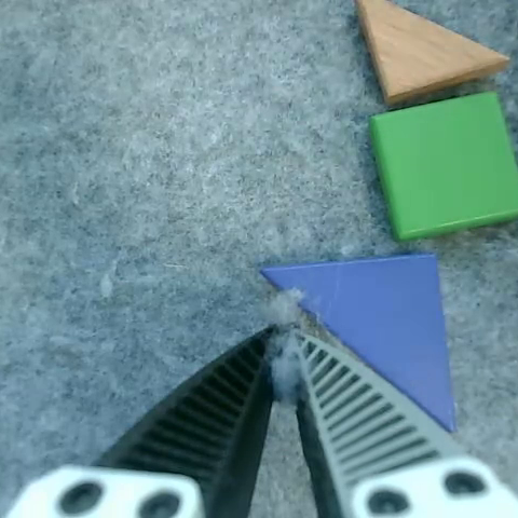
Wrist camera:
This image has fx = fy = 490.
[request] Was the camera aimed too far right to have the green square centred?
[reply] no
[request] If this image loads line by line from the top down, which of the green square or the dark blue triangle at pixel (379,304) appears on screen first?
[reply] the green square
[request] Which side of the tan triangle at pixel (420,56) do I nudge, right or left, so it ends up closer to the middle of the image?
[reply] right
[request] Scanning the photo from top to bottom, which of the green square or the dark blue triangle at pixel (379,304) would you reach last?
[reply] the dark blue triangle
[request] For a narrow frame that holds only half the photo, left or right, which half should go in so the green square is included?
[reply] right
